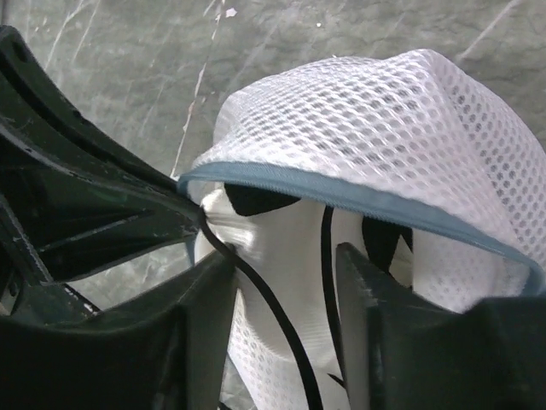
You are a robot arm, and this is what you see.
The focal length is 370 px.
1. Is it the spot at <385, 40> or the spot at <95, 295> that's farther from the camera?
spot at <95, 295>
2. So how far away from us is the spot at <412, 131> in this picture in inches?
4.3
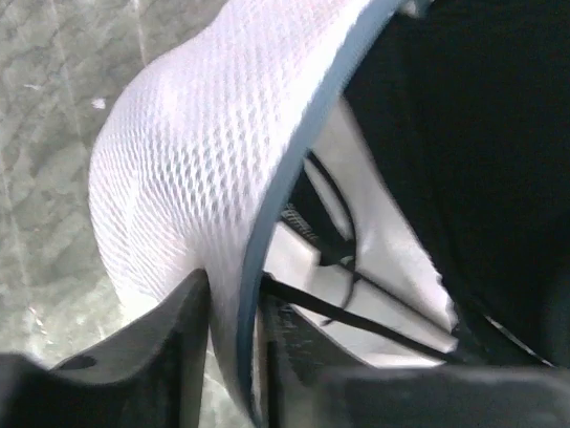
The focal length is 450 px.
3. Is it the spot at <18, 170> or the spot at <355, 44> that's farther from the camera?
spot at <18, 170>
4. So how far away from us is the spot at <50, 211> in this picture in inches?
8.0
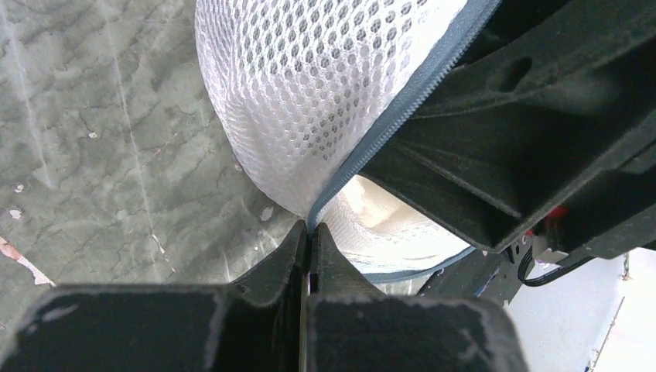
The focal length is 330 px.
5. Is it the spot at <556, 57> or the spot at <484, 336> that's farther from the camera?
spot at <556, 57>
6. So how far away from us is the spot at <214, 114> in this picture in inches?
5.9
